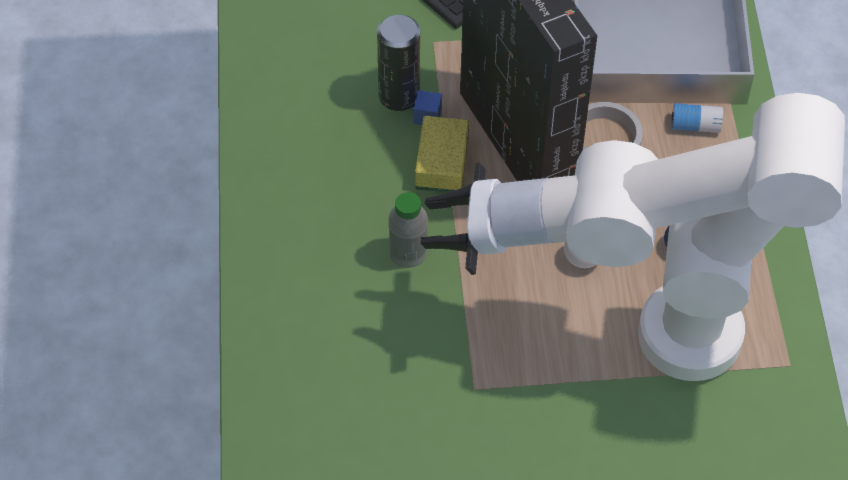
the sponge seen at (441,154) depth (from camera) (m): 2.3
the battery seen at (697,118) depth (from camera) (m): 2.3
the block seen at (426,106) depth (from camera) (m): 2.3
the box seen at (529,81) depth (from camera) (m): 2.1
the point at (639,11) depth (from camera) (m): 2.4
